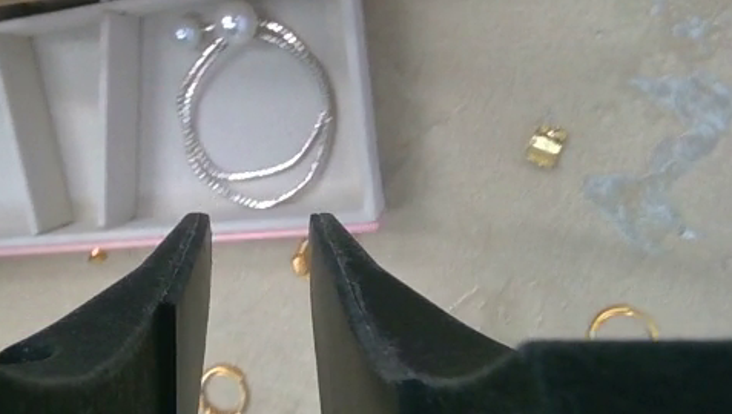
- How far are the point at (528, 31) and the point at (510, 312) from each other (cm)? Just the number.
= 9.7
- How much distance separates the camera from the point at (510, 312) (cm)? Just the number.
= 24.5
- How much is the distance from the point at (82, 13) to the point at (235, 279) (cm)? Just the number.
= 11.5
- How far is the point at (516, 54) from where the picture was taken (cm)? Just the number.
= 23.5
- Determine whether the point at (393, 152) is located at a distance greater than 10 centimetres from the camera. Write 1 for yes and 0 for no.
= 1
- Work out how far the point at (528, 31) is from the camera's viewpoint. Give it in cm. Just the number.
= 23.3
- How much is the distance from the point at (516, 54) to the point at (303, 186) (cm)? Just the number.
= 8.7
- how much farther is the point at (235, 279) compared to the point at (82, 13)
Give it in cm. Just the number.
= 3.5
